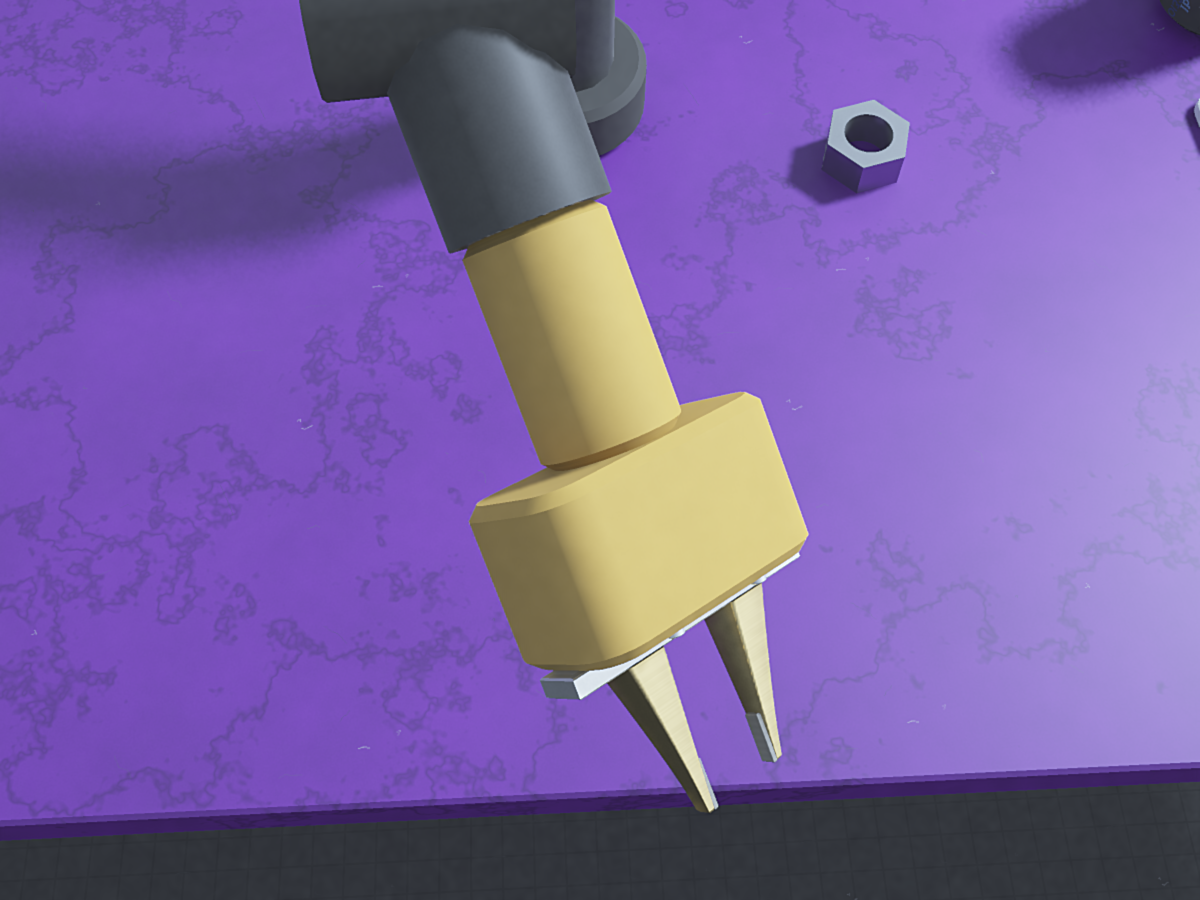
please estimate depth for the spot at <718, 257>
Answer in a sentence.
Its depth is about 66.3 cm.
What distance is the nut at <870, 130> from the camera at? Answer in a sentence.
I'd estimate 68.9 cm.
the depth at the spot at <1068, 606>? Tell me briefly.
About 58.1 cm.
